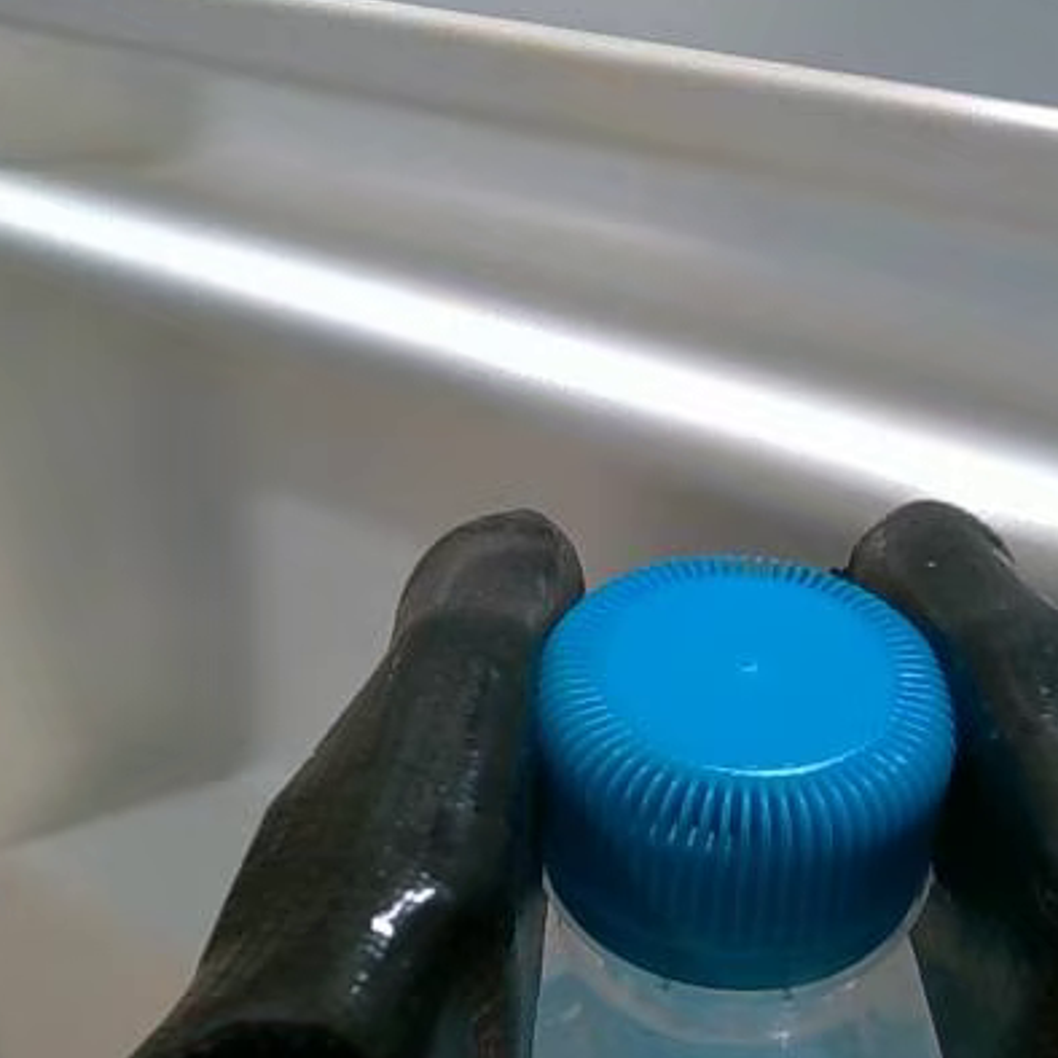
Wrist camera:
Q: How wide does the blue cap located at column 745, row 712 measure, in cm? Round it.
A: 3 centimeters or so.
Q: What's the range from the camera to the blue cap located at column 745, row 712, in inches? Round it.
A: 3 inches, roughly.
